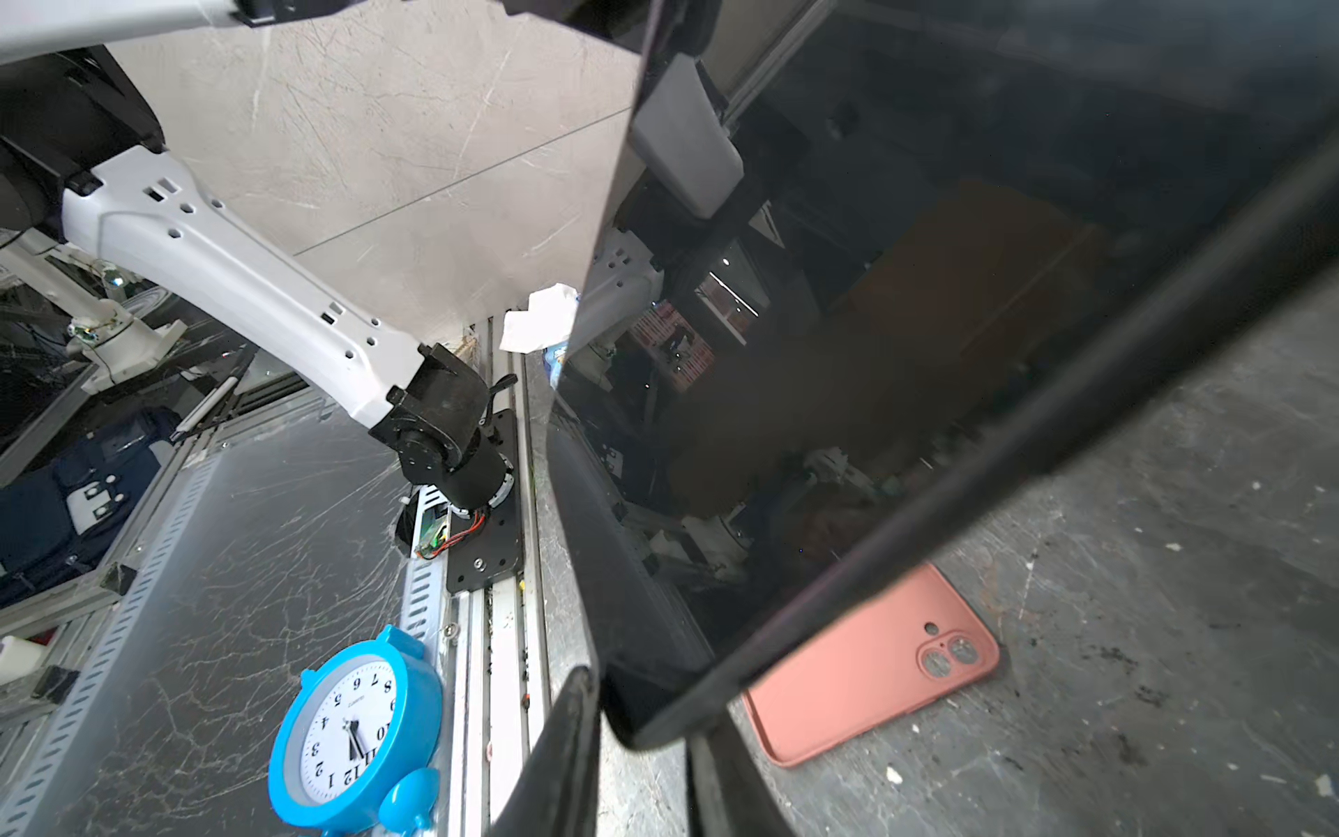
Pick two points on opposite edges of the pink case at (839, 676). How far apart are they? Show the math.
True size ~ 15.3 cm
Edge pixels: (751, 721), (972, 611)
Size in the image = sqrt((972 - 751)**2 + (721 - 611)**2) = 247 px
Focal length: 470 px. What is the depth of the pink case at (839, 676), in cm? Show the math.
Depth = focal length * true size / size in the image = 470 * 15.3 / 247 = 29.1 cm
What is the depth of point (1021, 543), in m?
0.312
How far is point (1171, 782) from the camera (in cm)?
22.8
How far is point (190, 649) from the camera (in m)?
0.464
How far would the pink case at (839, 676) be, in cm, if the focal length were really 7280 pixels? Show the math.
Depth = focal length * true size / size in the image = 7280 * 15.3 / 247 = 450.9 cm
